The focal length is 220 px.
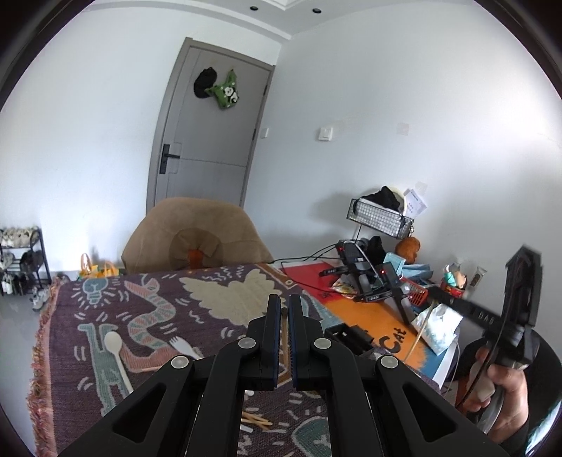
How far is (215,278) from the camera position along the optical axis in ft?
1.914

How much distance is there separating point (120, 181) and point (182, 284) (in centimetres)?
128.2

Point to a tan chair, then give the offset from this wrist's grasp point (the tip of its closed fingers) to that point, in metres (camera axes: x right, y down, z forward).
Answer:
(197, 232), offset (-0.318, -0.081, 0.633)

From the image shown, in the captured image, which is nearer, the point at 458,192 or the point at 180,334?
the point at 180,334

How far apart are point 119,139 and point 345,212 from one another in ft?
5.198

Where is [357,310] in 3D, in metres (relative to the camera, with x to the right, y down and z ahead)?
(0.218, 0.194, 0.589)

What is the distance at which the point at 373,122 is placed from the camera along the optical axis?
88.5cm

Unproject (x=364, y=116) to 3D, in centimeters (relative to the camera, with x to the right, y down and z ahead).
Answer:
(42.2, -66.0, 91.9)

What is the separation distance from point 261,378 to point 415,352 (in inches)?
22.31

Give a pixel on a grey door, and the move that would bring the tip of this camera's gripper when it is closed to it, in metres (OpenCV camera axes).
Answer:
(207, 133), offset (-0.589, -0.905, 1.342)

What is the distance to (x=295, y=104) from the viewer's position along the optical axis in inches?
51.83

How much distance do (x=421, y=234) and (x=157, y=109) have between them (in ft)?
5.867

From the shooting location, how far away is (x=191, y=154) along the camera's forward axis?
1.472 meters

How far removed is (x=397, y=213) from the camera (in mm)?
709

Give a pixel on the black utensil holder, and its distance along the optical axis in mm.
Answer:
(348, 336), 311 mm

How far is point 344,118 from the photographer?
101.9 centimetres

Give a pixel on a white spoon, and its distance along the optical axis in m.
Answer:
(116, 348), 0.262 m

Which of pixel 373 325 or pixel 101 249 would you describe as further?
pixel 101 249

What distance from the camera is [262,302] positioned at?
0.532 metres

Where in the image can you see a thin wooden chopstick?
(283, 334)

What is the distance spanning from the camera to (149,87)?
40.12 inches

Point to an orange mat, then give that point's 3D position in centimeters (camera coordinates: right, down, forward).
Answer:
[372, 316], at (26.3, 21.1, 57.0)

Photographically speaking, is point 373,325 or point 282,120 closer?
point 373,325
